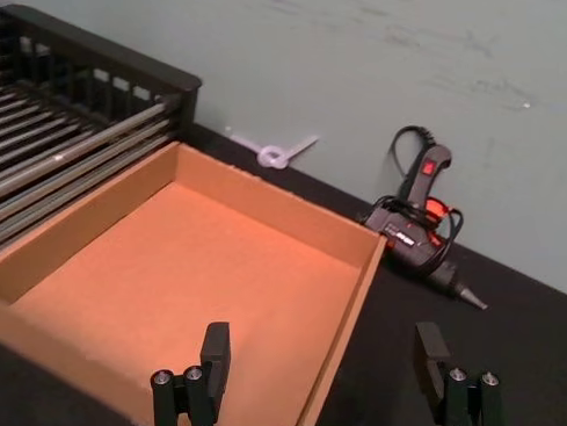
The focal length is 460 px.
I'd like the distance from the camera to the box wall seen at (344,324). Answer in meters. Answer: 0.29 meters
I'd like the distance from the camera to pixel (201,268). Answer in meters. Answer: 0.35 meters
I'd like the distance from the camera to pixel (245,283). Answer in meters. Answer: 0.34 meters
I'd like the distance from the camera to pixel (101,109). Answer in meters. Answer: 0.45 meters
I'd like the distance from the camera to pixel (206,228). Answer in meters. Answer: 0.38 meters
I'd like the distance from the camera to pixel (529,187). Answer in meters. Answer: 0.39 meters
